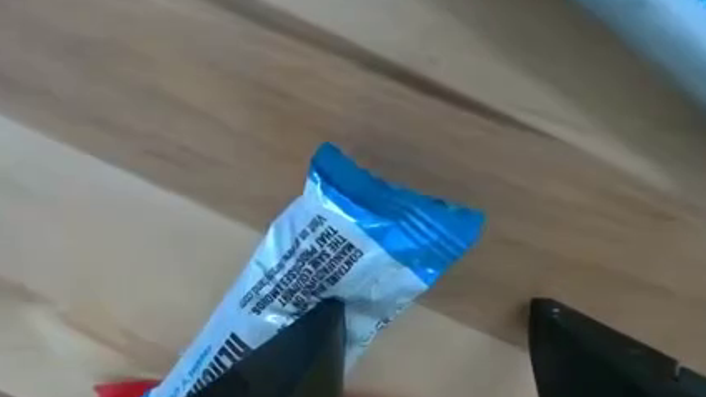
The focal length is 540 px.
The actual distance between the surface at (129, 50) and the blue-and-white bar seen at (287, 287) is close to 5 centimetres.
The scene depth at the blue-and-white bar seen at (287, 287) is 10 centimetres.
The actual distance between the surface at (268, 14) and the surface at (169, 216) is close to 5 centimetres.
